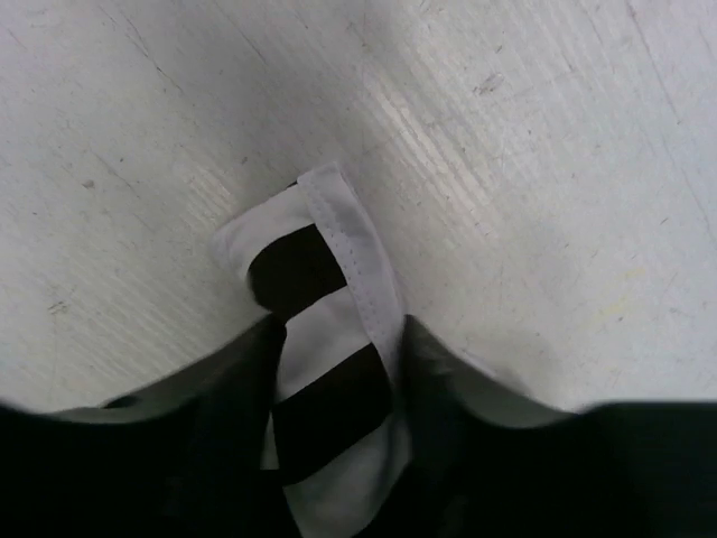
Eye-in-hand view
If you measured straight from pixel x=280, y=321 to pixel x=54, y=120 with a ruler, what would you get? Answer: Around 8.2 centimetres
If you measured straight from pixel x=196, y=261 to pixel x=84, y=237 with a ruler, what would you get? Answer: Around 3.4 centimetres
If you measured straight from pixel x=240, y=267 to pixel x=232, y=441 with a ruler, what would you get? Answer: Around 5.7 centimetres
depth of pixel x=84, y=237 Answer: Around 13.2 centimetres
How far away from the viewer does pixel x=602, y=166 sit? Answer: Around 13.4 centimetres
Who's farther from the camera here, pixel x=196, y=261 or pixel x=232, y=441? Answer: Pixel x=196, y=261
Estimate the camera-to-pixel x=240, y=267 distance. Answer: Around 13.4 centimetres
